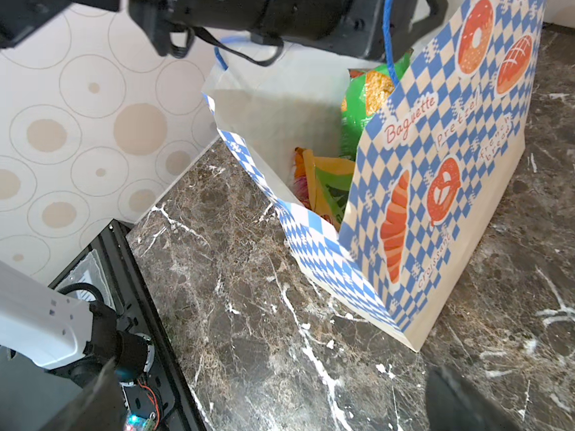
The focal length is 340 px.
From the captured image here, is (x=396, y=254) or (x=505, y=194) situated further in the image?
(x=505, y=194)

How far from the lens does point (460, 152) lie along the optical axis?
276mm

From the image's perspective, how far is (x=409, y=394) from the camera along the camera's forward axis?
0.37 m

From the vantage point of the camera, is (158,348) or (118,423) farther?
(158,348)

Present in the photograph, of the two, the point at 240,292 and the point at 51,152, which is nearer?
the point at 240,292

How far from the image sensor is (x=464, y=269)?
15.28 inches

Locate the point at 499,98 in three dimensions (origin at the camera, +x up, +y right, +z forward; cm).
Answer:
(9.4, 18.0, 28.6)

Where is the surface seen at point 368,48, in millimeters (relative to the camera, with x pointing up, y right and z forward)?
(91, 47, 190)

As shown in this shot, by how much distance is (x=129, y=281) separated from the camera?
61.2 cm

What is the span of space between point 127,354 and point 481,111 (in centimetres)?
50.6

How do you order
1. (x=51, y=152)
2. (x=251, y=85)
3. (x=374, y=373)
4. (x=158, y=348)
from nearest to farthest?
1. (x=251, y=85)
2. (x=374, y=373)
3. (x=158, y=348)
4. (x=51, y=152)

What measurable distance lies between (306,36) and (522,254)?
0.34 metres

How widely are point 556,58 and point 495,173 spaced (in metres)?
0.26

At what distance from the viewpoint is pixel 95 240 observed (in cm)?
70.7

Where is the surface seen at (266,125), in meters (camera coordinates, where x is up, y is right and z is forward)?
(0.090, -0.023, 0.349)

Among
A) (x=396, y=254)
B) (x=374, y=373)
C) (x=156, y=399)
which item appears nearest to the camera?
(x=396, y=254)

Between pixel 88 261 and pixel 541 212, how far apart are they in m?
0.77

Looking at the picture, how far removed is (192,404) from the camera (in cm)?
46.9

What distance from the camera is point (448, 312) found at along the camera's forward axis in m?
0.38

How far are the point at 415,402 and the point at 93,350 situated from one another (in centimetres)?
37.4

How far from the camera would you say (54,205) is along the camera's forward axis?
0.63 metres

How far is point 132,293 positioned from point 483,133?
1.869 ft

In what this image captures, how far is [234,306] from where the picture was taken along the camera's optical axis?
1.648 ft
